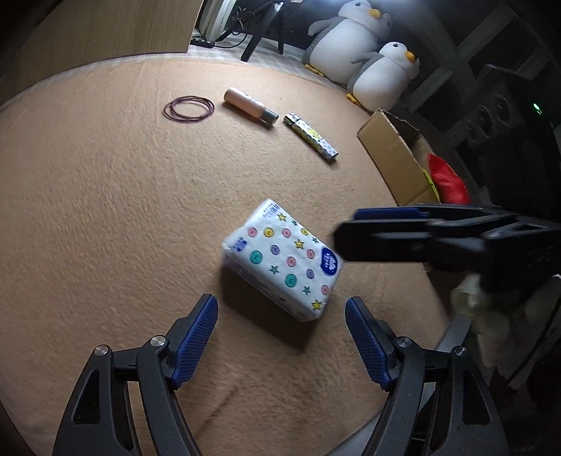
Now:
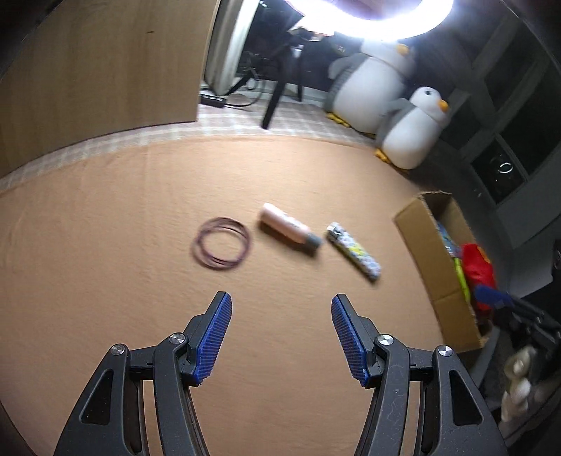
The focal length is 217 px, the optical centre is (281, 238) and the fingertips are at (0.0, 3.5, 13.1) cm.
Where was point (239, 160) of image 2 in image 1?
[217, 73]
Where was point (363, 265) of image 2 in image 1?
[318, 145]
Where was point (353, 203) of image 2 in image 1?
[317, 114]
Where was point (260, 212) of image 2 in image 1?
[225, 93]
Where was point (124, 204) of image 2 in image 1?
[117, 89]
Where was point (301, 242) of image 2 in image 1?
[258, 115]
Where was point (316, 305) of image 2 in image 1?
[267, 160]
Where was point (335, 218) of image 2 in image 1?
[295, 112]
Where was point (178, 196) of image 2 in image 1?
[161, 85]
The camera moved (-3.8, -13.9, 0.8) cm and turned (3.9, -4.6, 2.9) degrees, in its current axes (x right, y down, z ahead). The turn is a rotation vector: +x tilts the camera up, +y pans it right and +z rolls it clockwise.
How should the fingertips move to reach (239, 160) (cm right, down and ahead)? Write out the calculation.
Match in image 1: (217, 73)
Lens distortion: too large to triangulate
Estimated depth ~ 28.4 cm
Right of the camera ~ -5.8 cm
Down from the camera ~ -10.9 cm
Offset = (right, down, depth) - fingertips = (-5.8, -10.9, 28.4) - (0.0, 3.5, 13.1) = (-5.8, -14.4, 15.3) cm
Between the fingers? no
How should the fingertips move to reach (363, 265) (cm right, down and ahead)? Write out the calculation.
Match in image 1: (318, 145)
Lens distortion: too large to triangulate
Estimated depth ~ 25.6 cm
Right of the camera ~ 10.3 cm
Down from the camera ~ 3.3 cm
Offset = (right, down, depth) - fingertips = (10.3, 3.3, 25.6) - (0.0, 3.5, 13.1) = (10.3, -0.2, 12.5) cm
Between the fingers? no
